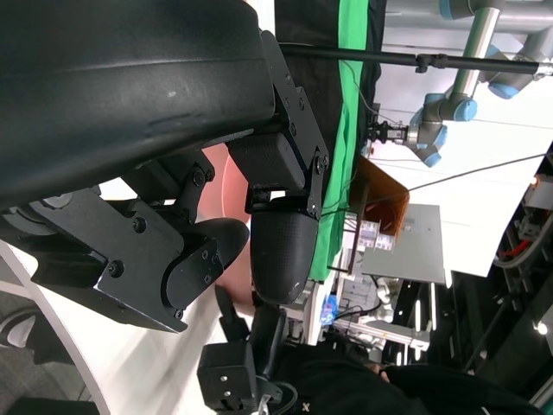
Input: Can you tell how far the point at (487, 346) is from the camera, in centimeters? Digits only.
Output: 390.2
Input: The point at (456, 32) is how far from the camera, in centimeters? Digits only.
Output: 181.4
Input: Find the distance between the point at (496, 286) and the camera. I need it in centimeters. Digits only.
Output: 423.8
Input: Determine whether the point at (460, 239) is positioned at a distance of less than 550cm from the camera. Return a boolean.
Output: true
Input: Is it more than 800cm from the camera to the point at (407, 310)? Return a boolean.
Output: false
